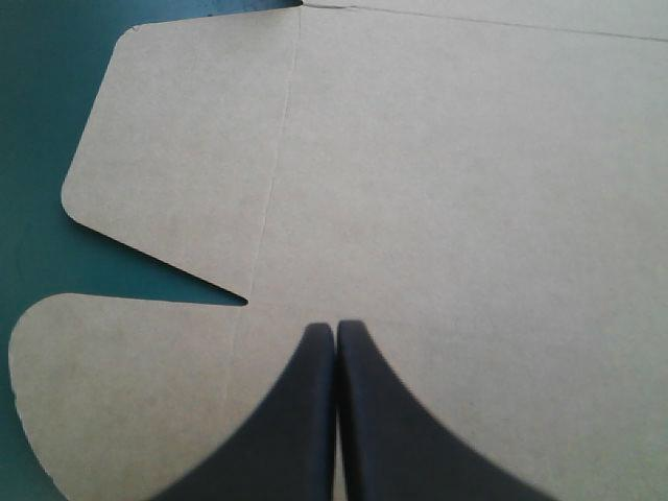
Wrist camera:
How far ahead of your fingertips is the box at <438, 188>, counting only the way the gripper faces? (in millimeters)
142 mm
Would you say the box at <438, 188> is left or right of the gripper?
Right
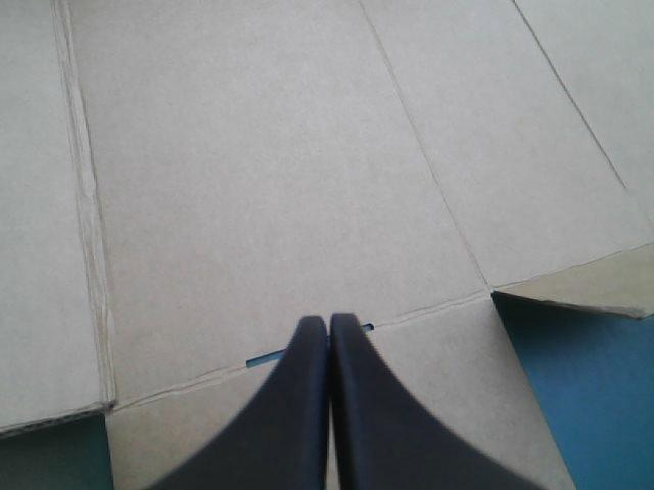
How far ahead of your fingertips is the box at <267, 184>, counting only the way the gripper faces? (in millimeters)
143 mm
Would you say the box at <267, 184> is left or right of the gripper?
Left
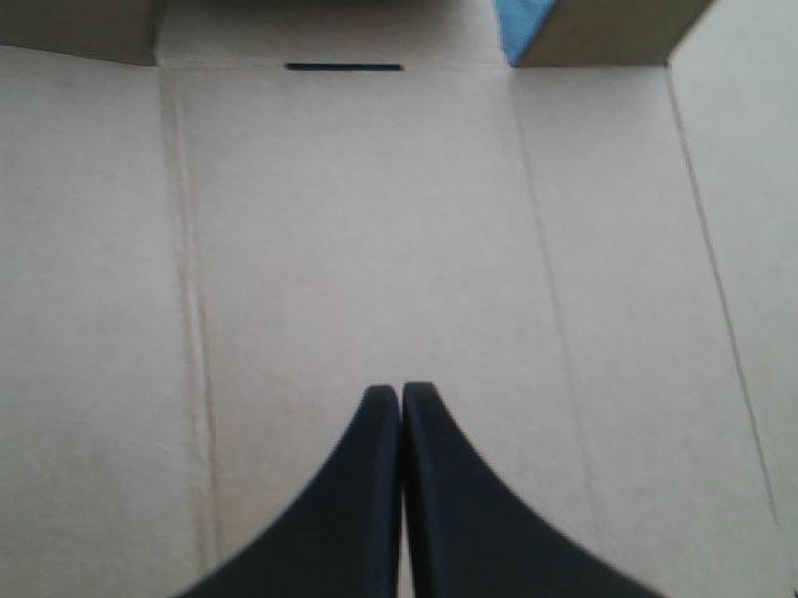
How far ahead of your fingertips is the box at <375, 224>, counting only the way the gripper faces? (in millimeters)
187 mm
